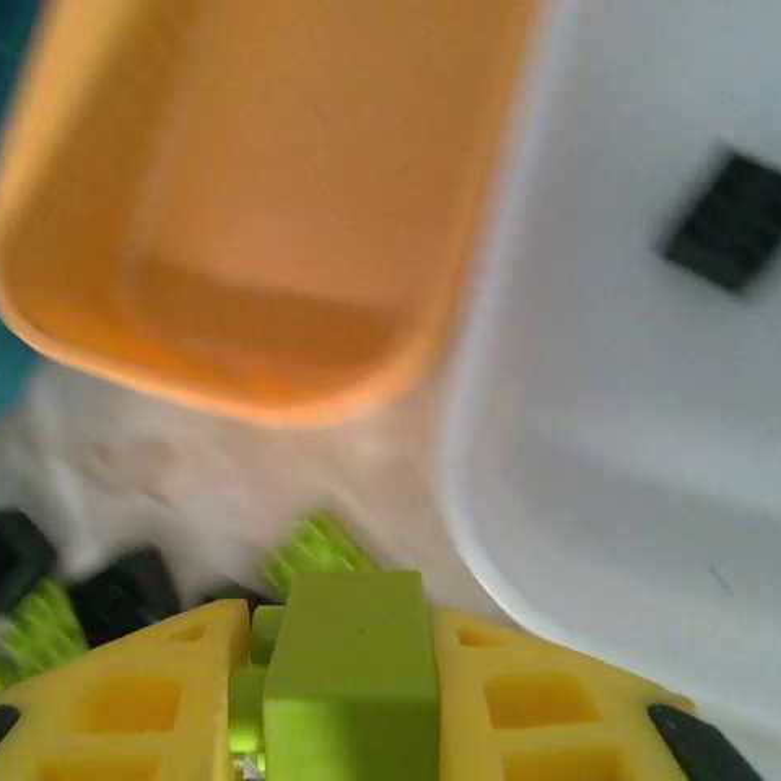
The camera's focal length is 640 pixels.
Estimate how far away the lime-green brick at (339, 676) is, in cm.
7.1
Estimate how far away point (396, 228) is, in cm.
23.6
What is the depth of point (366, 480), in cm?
23.0
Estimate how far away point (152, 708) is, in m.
0.070
